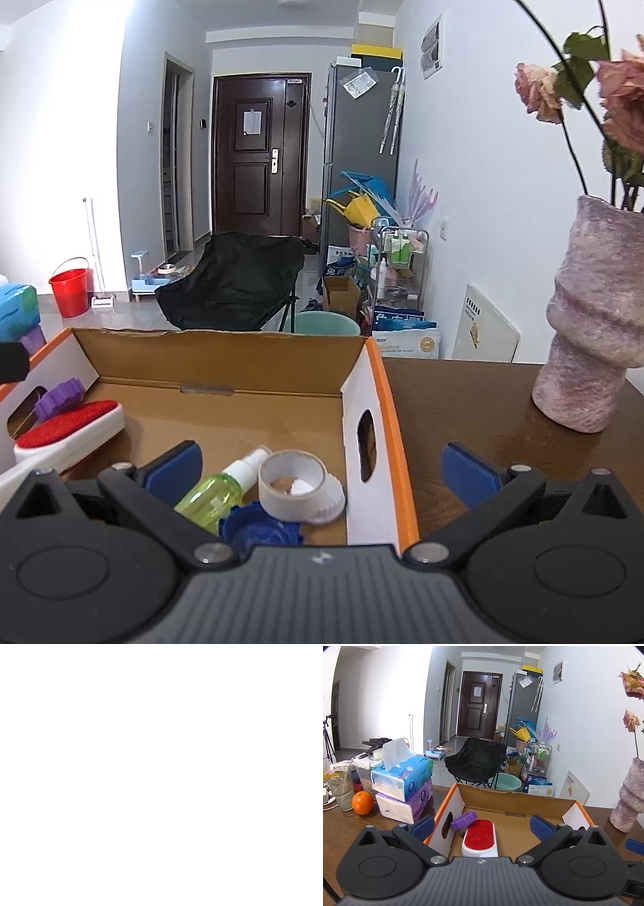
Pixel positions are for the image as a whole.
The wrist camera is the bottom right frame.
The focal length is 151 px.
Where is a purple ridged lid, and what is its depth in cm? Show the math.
Location: (464, 820)
Endpoints: (452, 828), (476, 813)
Span in the image = sqrt((476 - 452)^2 + (828 - 813)^2) = 28 px
Real span ≈ 5.4 cm
Depth = focal length * real span / span in the image = 151 * 5.4 / 28 = 29.1 cm
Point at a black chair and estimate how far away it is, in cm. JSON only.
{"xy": [475, 760], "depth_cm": 160.3}
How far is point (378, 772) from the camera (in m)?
0.256
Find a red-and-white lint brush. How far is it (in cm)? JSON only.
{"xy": [480, 838], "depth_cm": 23.2}
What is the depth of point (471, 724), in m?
4.353
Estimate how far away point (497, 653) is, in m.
3.020
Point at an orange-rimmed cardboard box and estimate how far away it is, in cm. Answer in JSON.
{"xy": [515, 798], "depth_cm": 36.0}
